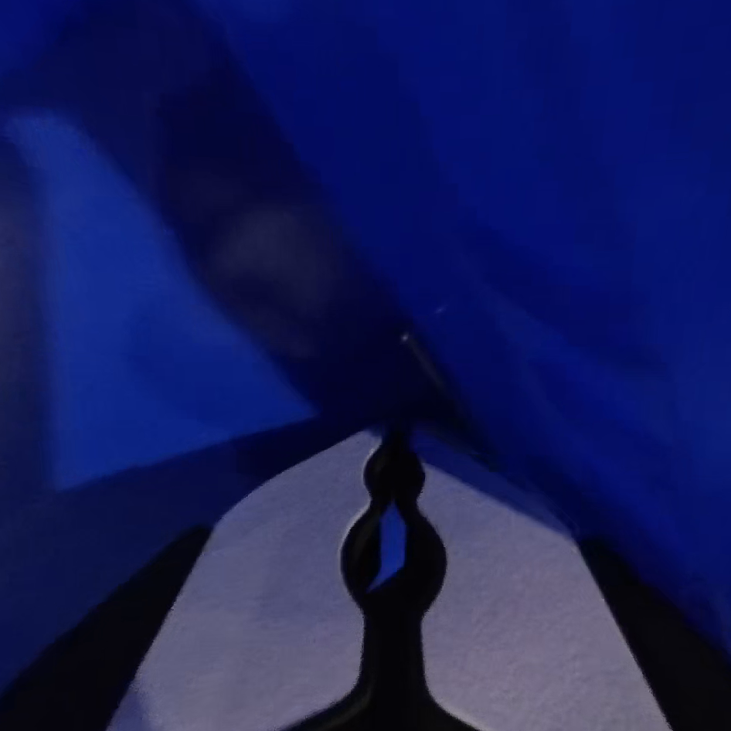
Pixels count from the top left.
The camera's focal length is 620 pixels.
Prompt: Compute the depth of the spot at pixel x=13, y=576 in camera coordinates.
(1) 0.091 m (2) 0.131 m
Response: (2)

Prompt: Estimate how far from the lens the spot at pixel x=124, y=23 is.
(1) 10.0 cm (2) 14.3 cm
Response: (1)

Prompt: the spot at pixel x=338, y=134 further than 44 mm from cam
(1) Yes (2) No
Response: (1)

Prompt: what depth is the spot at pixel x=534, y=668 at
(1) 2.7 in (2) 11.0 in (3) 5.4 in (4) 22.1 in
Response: (1)

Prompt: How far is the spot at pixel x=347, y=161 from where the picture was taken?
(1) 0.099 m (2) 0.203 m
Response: (1)

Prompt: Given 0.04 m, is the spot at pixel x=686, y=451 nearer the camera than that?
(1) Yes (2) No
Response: (2)

